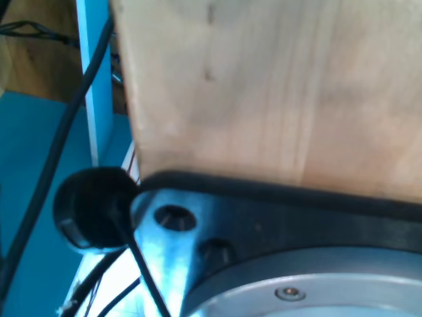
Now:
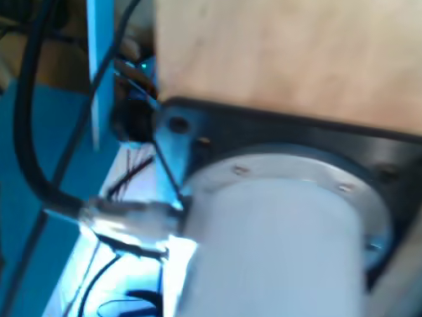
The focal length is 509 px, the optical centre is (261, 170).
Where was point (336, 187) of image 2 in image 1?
out of view
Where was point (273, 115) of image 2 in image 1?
[347, 199]
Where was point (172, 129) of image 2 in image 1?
[163, 224]
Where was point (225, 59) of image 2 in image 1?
[259, 107]
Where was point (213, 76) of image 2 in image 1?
[236, 136]
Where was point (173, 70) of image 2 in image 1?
[159, 127]
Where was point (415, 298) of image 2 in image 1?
out of view
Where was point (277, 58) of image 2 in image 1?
[364, 103]
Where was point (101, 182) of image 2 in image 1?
hidden
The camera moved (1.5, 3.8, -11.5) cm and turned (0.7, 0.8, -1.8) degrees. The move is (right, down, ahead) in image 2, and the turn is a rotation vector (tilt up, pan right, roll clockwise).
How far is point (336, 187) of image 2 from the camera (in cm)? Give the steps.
In image 1: out of view, so can't triangulate
Depth ~ 25.7 cm
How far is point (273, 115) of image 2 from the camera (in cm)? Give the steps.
In image 1: (347, 199)
Lens distortion: small
Corrected for the turn = (347, 199) rotated by (-0.7, -0.8, 1.8) degrees = (339, 208)
Parallax in y = 208 - 115 = 93 px
Pixels from centre = 208 - 170 = 38 px
Depth = (focal length * move down - pixels from centre * move ahead) / parallax = (509 * 3.8 - 38 * (-11.5)) / 93 = (1934.2 - (-437)) / 93 = 2371.2 / 93 = 25.5 cm
